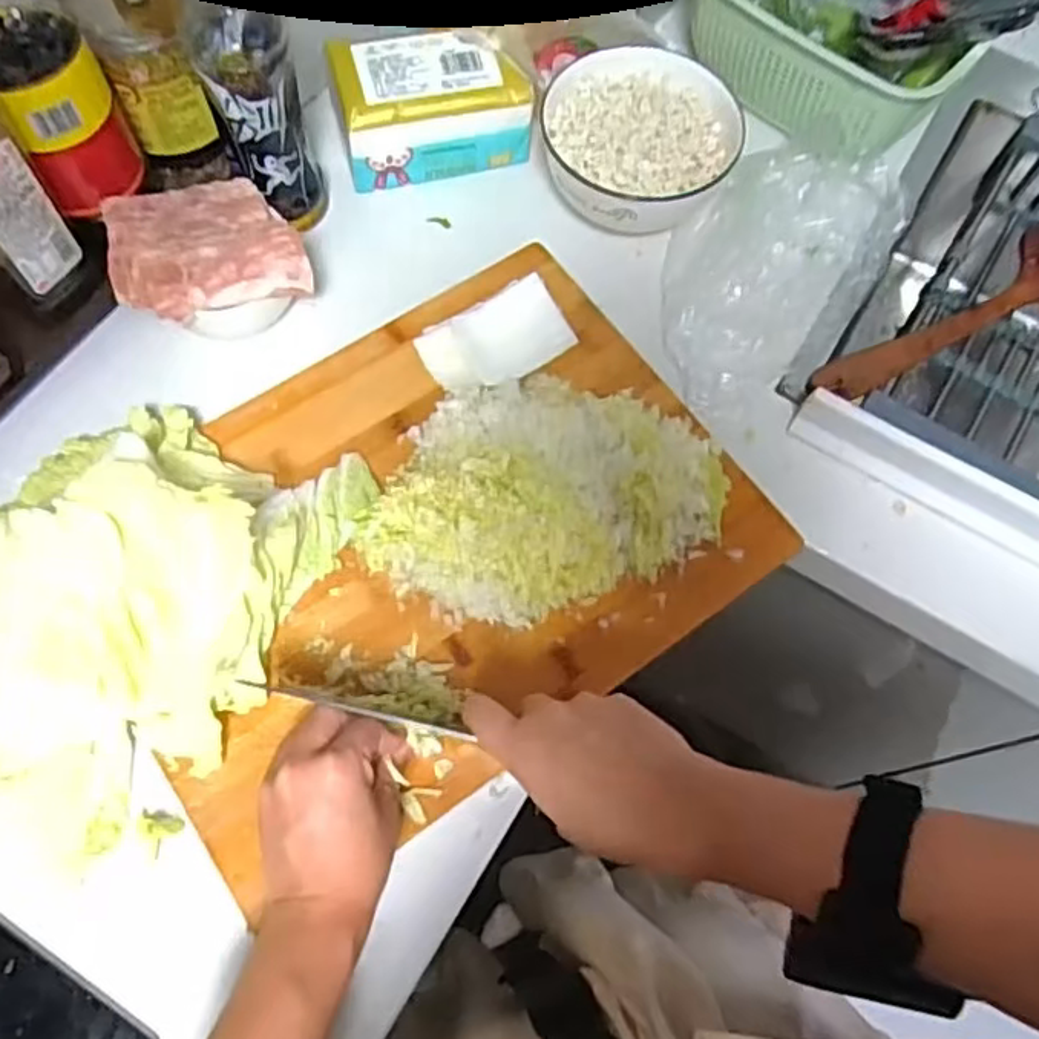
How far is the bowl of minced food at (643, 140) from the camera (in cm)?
67.5
